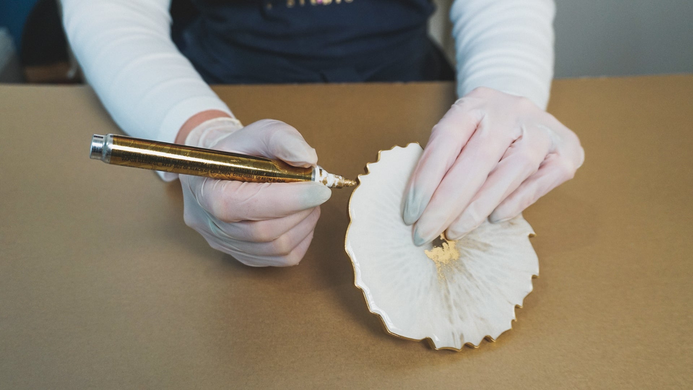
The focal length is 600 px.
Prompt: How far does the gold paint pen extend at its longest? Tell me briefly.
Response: Roughly 5.0 inches.

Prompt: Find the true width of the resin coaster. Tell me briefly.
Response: roughly 4.1 inches

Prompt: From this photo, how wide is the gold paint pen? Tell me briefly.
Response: Approximately 0.5 inches.

